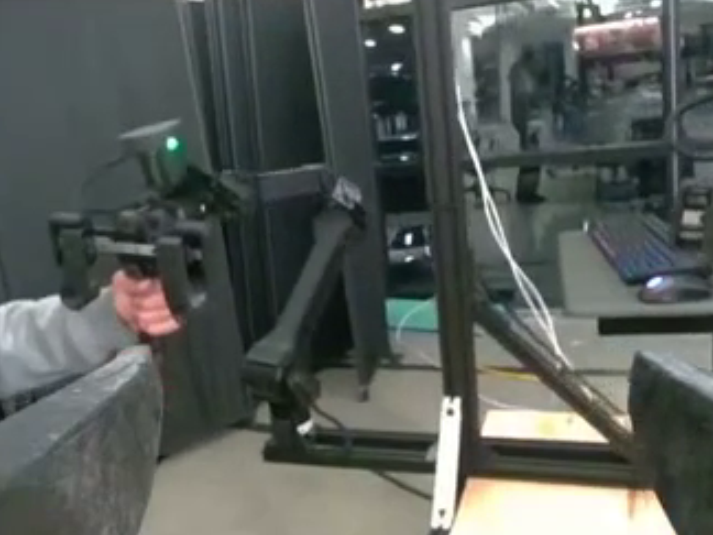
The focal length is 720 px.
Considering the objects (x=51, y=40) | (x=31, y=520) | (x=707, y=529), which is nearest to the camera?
(x=31, y=520)

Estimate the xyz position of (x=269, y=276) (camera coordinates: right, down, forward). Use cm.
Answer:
(-36.1, 3.5, 295.2)

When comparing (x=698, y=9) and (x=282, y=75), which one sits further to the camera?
(x=698, y=9)

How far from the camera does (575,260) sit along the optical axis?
5.157 feet

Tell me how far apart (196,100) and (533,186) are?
1.770 meters

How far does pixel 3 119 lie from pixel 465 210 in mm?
1855

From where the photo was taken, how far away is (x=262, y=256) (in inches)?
115.46

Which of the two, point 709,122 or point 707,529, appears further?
point 709,122

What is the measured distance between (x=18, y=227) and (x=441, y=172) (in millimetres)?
1831

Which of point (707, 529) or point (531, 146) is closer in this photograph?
point (707, 529)

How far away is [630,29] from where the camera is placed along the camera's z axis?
338.9cm

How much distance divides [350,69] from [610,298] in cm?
195.4

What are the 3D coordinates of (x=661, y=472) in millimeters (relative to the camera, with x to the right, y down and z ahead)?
(42, 28, 98)

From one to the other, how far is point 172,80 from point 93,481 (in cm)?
267.4

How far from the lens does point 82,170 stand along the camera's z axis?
235.4 centimetres

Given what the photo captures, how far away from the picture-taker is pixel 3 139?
217.7 centimetres

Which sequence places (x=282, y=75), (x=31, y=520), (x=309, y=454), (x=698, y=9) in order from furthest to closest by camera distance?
(x=698, y=9), (x=282, y=75), (x=309, y=454), (x=31, y=520)

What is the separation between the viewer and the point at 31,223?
2251mm

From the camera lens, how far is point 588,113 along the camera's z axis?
349.3 cm

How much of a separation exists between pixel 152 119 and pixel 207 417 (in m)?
1.185

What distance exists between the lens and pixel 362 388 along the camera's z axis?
3.135 metres

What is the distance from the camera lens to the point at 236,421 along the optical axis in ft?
9.742

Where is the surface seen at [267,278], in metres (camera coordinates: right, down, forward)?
(-0.370, 0.044, 2.955)
